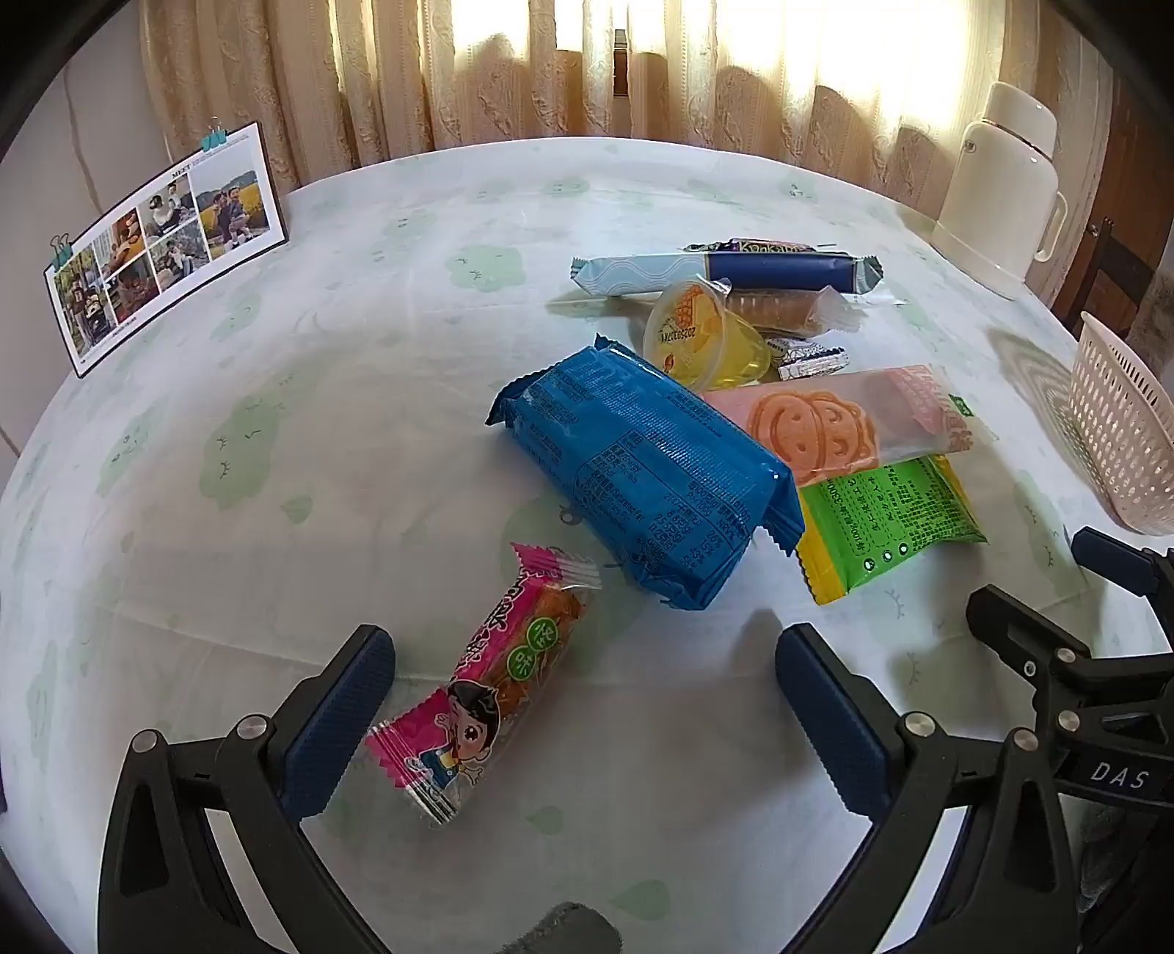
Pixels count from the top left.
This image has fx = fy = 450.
<question>To grasp the blue pack, what opening width is needed? A rough figure will do. Reply in plain English.</question>
<answer>Roughly 5 centimetres.</answer>
<question>distance camera the blue pack
A rough figure will do. Reply in plain English.</question>
<answer>Roughly 11 centimetres.</answer>
<question>What is the distance between the camera and the pink-and-orange packet located at <434, 750>? A rough figure will do. Reply in plain English.</question>
<answer>That's 8 centimetres.</answer>
